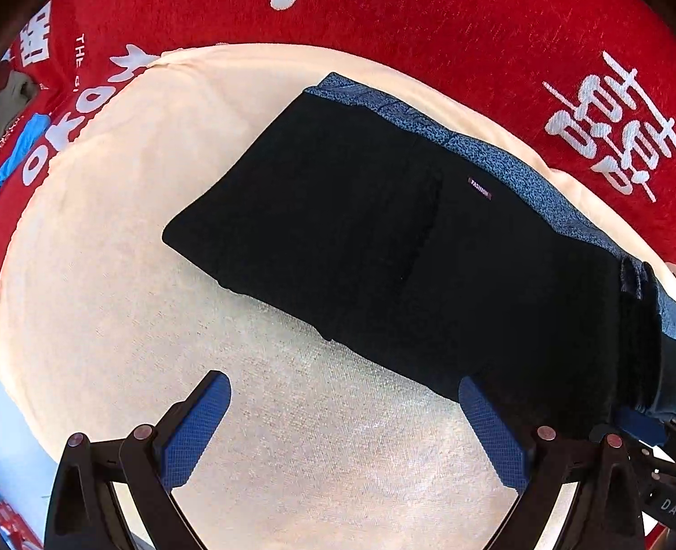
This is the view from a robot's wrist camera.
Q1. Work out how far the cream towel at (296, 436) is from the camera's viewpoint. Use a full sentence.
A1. From where the picture was taken, the cream towel at (296, 436) is about 13.0 cm away.

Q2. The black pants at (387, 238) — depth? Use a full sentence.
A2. The z-distance from the camera to the black pants at (387, 238) is 15.2 cm.

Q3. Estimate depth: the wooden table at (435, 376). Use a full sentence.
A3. I don't see the wooden table anywhere in the frame.

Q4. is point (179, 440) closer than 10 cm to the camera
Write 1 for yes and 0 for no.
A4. 1

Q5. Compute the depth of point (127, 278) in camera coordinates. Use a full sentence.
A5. Measured from the camera, point (127, 278) is 14.7 cm away.

